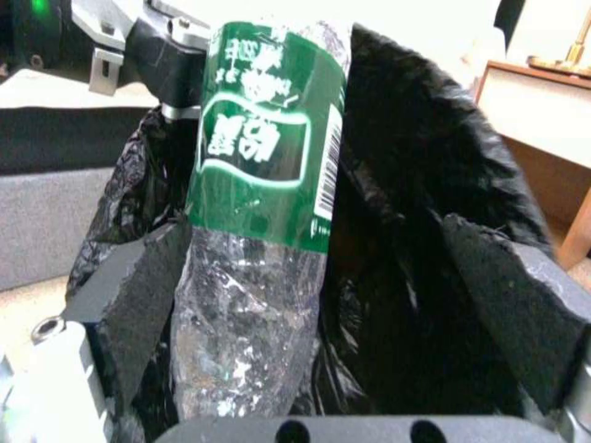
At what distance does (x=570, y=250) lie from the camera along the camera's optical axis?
92.7cm

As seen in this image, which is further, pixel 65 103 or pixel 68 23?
pixel 65 103

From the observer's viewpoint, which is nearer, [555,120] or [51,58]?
[51,58]

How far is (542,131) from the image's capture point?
0.917 metres

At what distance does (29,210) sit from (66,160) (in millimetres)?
95

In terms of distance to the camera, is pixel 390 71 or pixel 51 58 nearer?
pixel 51 58

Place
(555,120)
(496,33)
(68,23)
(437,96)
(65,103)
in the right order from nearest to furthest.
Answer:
(68,23)
(437,96)
(65,103)
(555,120)
(496,33)

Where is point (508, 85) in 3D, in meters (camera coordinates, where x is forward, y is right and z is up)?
(0.981, 0.698, 0.337)

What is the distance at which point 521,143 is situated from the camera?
0.961 metres

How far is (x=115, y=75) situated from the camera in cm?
16.6

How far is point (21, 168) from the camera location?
20.73 inches

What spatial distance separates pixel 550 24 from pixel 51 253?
1.661m

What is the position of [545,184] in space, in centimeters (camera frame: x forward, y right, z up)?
(113.0, 94.6, 10.4)

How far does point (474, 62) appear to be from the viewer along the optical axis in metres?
0.935

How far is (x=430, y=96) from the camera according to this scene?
0.701ft

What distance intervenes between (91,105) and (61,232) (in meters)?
0.208

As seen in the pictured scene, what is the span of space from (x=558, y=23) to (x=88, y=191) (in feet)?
5.121

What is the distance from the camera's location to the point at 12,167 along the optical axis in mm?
519

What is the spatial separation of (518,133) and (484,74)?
0.630ft

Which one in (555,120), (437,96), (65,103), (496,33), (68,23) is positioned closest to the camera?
(68,23)

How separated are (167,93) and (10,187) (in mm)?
552

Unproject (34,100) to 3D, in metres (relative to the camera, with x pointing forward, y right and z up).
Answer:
(0.482, -0.422, 0.146)

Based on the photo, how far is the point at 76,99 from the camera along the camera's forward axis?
0.511m
